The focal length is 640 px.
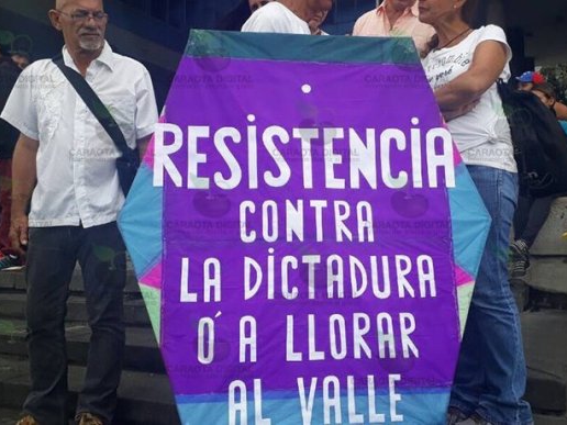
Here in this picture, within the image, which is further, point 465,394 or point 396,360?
point 465,394

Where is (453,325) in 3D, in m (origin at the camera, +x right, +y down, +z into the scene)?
(0.58, 0.39, 2.17)

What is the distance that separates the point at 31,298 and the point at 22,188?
0.51 metres

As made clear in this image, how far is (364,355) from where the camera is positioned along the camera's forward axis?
2.14 meters

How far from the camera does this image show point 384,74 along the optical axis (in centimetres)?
240

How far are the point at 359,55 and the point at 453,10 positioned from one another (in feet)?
1.46

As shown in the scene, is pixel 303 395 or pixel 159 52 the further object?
pixel 159 52

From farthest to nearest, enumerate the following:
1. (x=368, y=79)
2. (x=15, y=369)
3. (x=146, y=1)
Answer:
(x=146, y=1) > (x=15, y=369) > (x=368, y=79)

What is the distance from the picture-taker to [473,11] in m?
2.61

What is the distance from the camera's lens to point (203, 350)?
2069 mm

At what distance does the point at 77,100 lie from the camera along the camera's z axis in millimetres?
2811

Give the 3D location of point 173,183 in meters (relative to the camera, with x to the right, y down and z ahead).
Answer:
(-0.38, -0.10, 2.21)

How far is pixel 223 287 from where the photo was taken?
214 centimetres

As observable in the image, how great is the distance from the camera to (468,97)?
92.8 inches

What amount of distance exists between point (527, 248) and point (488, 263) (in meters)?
2.42

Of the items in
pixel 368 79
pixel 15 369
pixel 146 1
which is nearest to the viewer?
pixel 368 79

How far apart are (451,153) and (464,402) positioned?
100cm

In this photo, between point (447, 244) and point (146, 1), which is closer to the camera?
point (447, 244)

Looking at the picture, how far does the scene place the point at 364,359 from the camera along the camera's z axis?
2135 mm

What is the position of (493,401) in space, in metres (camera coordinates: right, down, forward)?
(0.79, 0.71, 2.36)

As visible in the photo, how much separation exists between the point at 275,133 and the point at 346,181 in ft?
1.02

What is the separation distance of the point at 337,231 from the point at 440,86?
2.47 feet

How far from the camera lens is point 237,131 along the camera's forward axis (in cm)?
229
